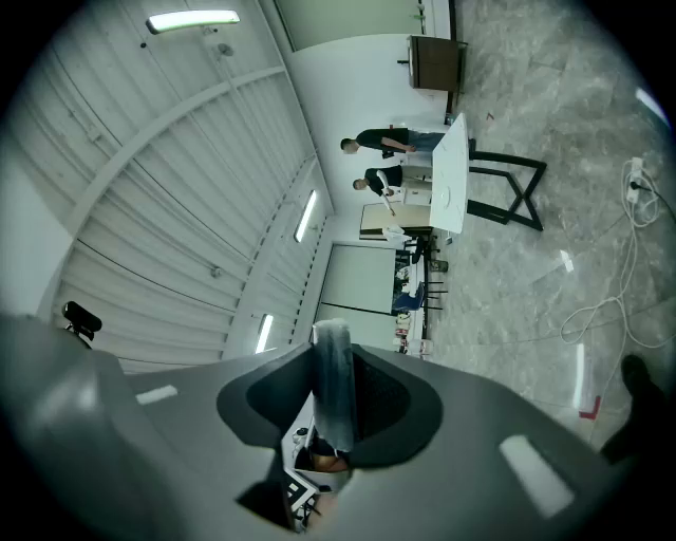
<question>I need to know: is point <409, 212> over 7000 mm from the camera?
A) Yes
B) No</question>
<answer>B)</answer>
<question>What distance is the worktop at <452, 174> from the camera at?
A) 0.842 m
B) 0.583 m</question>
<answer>A)</answer>
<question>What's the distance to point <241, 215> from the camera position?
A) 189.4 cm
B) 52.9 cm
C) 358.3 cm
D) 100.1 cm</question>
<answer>A)</answer>
